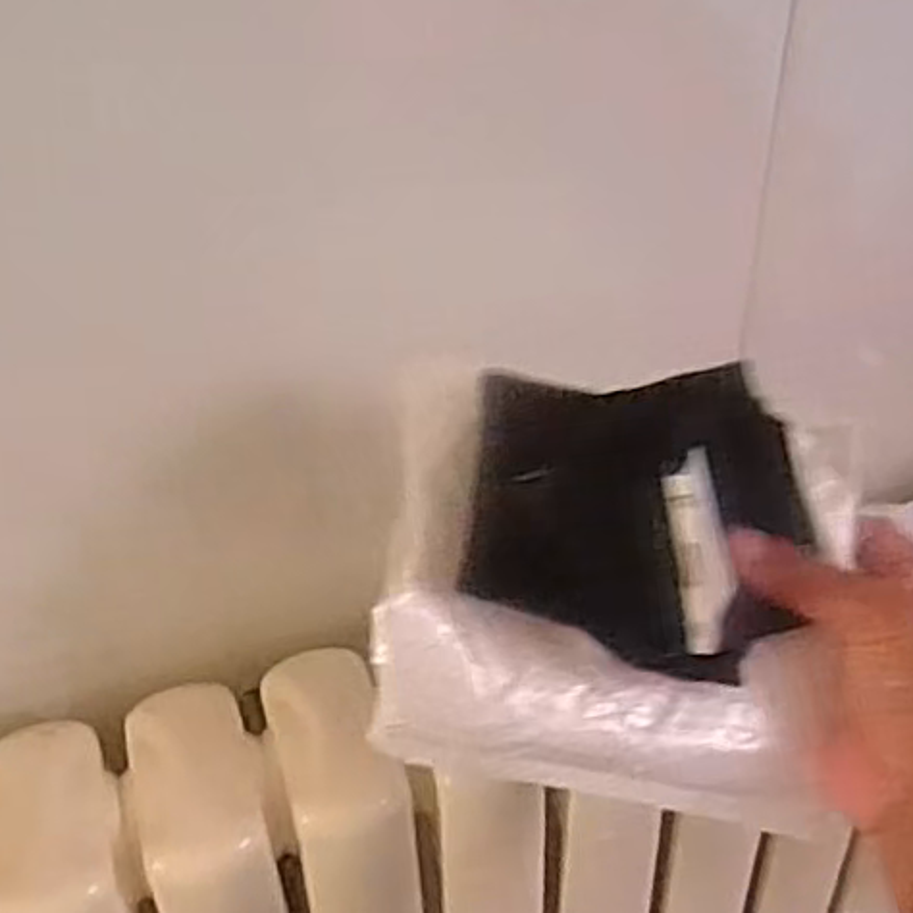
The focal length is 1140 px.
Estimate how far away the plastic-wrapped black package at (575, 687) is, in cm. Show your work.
Opposite edges: (415, 370), (821, 826)
Actual size ≈ 19.9 cm
Size in pixels = √((821 - 415)² + (826 - 370)²) = 611 px
Distance from the camera = focal length · actual size / size in pixels = 1140 · 19.9 / 611 = 37.1 cm
